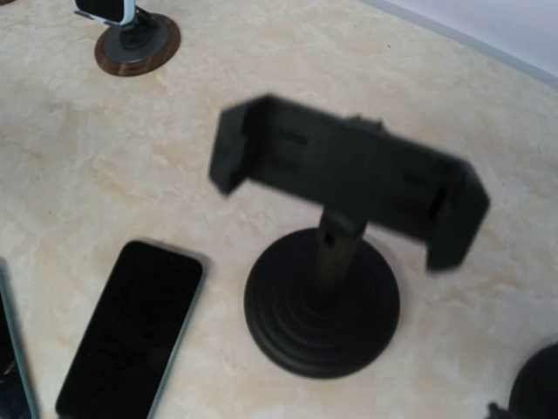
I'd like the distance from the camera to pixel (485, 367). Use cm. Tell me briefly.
The camera sees pixel (485, 367) at a depth of 29.6 cm.
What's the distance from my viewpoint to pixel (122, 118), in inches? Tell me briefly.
The depth of pixel (122, 118) is 15.9 in.
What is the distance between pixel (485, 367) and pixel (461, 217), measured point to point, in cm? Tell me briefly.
The real-world distance between pixel (485, 367) and pixel (461, 217) is approximately 24.3 cm.
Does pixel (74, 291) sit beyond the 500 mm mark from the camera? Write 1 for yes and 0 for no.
0
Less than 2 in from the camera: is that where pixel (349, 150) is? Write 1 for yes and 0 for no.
0
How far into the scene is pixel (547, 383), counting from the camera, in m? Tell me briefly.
From the lens, pixel (547, 383) is about 0.277 m away.
